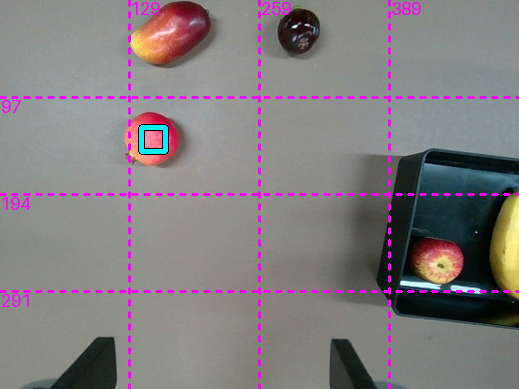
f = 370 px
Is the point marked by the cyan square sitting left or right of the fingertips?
Left.

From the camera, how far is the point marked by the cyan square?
20.7 inches.

